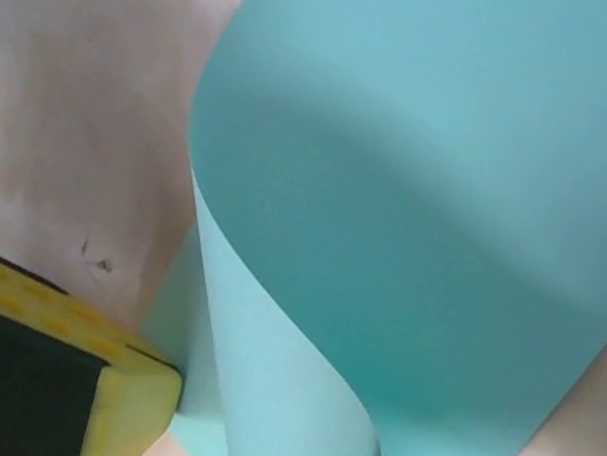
Input: Out of the surface at column 290, row 297 and the surface at column 26, row 453, which is closer in?
Output: The surface at column 26, row 453
Input: Find the depth of the surface at column 495, row 450.
Output: 12.1cm
Input: Which is farther from the spot the photo was taken from, the surface at column 293, row 277 or the surface at column 103, row 134?
Output: The surface at column 103, row 134
Input: How far from the camera would you say the surface at column 342, row 352 is?
Output: 14.0cm
